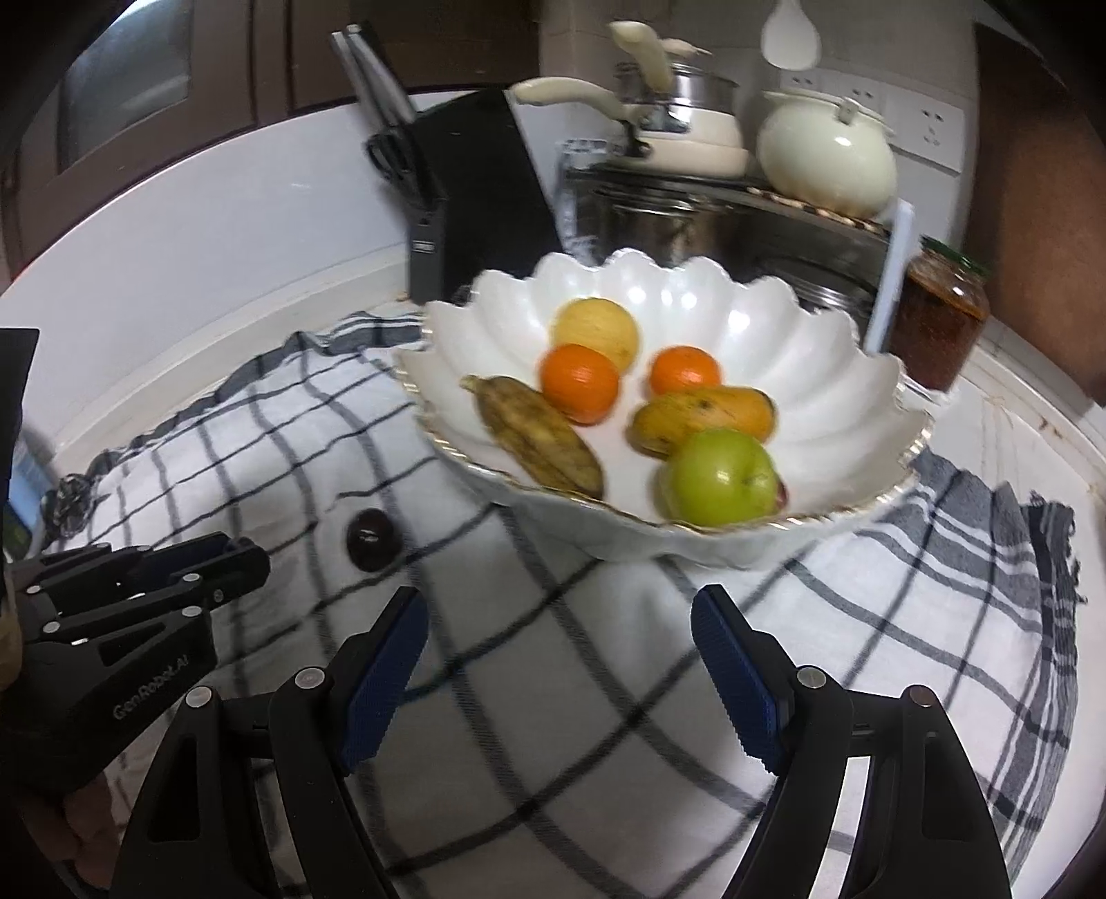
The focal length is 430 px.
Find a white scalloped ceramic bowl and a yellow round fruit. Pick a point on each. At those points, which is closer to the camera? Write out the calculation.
White scalloped ceramic bowl: pixel (842, 447), depth ≈ 20.8 cm
Yellow round fruit: pixel (593, 323), depth ≈ 24.5 cm
Compare the depths: 20.8 < 24.5
Closer to the camera: white scalloped ceramic bowl
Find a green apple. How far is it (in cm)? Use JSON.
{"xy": [719, 478], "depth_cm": 15.8}
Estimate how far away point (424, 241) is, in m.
0.37
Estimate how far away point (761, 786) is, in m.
0.11
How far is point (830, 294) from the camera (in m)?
0.33
